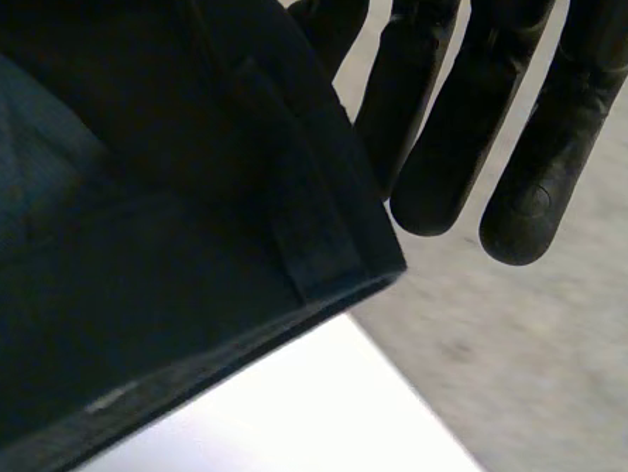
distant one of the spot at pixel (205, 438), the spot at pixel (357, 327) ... The spot at pixel (357, 327)
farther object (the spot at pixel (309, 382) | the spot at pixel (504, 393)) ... The spot at pixel (504, 393)
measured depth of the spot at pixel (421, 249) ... 24.7 inches
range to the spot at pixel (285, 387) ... 18.9 inches
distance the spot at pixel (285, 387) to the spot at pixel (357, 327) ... 7.3 inches
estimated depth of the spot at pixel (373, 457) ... 18.9 inches
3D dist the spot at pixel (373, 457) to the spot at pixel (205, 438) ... 6.7 inches
